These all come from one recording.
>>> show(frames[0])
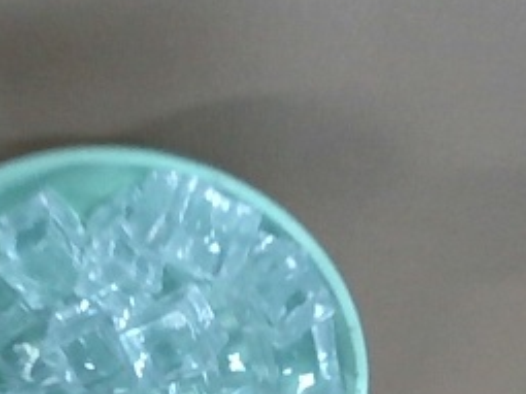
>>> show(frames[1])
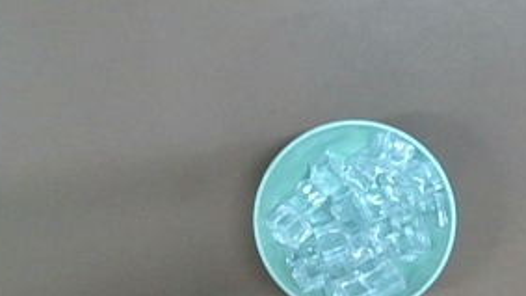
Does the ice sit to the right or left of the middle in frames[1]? right
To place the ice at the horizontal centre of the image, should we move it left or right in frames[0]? right
